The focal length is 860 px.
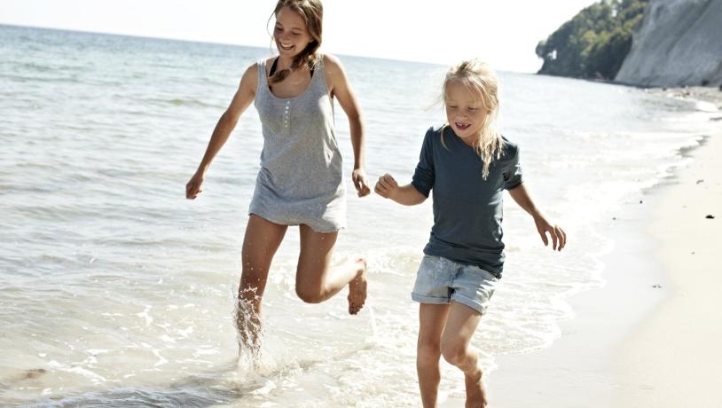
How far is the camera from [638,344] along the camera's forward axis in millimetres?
4875

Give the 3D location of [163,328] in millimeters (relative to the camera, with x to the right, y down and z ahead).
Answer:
(-1215, 767, 5266)

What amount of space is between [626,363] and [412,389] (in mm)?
1175

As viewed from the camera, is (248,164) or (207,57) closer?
(248,164)

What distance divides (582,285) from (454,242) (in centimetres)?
314

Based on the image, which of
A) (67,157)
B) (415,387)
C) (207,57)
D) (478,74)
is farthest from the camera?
(207,57)

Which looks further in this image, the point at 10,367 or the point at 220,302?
the point at 220,302

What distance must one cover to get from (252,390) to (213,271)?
2.22 m

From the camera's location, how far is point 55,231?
726 centimetres

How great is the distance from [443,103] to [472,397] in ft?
4.35

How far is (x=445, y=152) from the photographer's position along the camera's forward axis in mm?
3727

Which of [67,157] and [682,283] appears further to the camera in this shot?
[67,157]

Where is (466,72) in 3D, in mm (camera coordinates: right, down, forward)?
(445, -558, 3623)

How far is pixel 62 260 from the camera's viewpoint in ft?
21.2

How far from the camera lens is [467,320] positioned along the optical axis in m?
3.54

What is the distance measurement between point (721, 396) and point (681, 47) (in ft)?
242

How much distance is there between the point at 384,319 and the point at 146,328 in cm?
152

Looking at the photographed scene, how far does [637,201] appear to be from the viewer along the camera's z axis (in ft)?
34.4

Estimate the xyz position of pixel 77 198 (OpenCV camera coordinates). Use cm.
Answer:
(-284, -6, 856)

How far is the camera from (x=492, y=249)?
369 centimetres

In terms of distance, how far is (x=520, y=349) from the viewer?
497cm

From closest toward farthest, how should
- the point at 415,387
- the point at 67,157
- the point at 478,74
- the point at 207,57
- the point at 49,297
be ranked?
1. the point at 478,74
2. the point at 415,387
3. the point at 49,297
4. the point at 67,157
5. the point at 207,57

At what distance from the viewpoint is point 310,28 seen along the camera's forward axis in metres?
4.27
